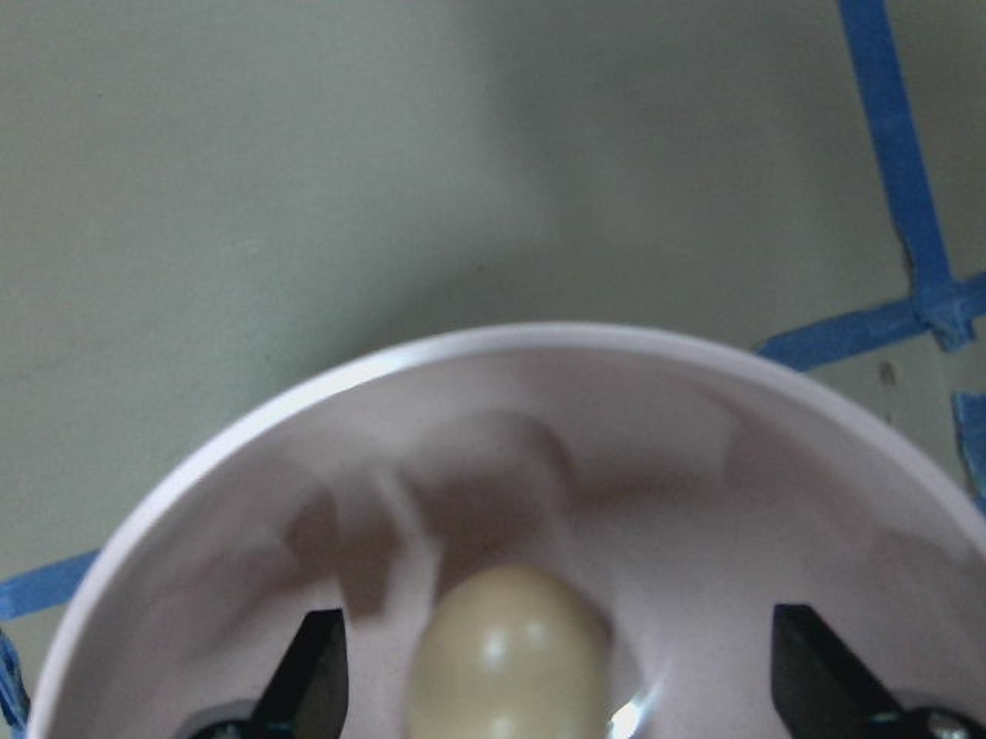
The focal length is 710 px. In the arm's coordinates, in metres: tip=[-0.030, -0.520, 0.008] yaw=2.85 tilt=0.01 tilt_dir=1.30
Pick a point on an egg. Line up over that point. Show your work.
Egg: pixel (509, 656)
Spot straight below the gripper: (552, 627)
Error right in the image ≈ -0.010 m
Error up in the image ≈ 0.002 m
Image right, in the arm's axes = (cos(yaw), sin(yaw)) = (cos(2.85), sin(2.85)) = (-0.958, 0.287)
Image up, in the arm's axes = (-sin(yaw), cos(yaw)) = (-0.287, -0.958)
Move = error right * image right + error up * image up = -0.010 * (-0.958, 0.287) + 0.002 * (-0.287, -0.958) = (0.009, -0.005) m
Goal = tip + move = (-0.030, -0.520) + (0.009, -0.005) = (-0.021, -0.525) m
Length of the move = sqrt(0.009^2 + (-0.005)^2) = 0.010 m
Lined up to begin with (within 0.02 m)? 0.010 < 0.02, so yes
